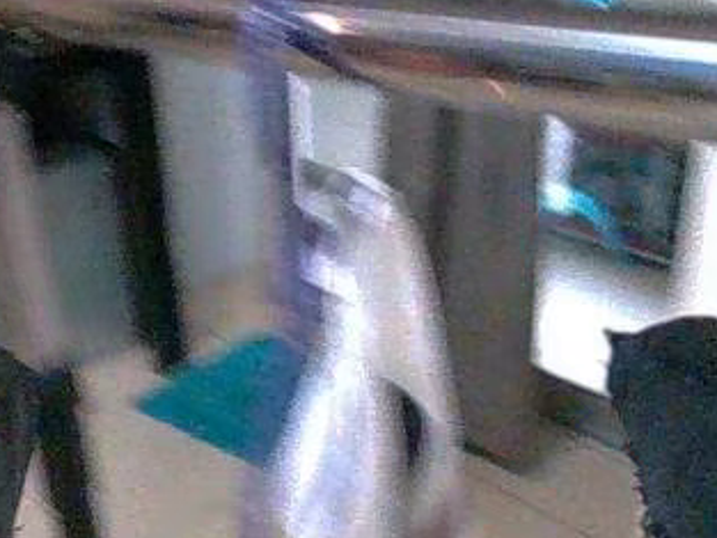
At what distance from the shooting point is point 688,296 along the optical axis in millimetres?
827

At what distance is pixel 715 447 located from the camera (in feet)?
0.278

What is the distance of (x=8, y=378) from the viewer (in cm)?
9.0

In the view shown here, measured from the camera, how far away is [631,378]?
10.1cm

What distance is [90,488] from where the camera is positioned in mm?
449

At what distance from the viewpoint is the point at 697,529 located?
0.084 m

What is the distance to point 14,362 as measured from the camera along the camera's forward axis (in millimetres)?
95
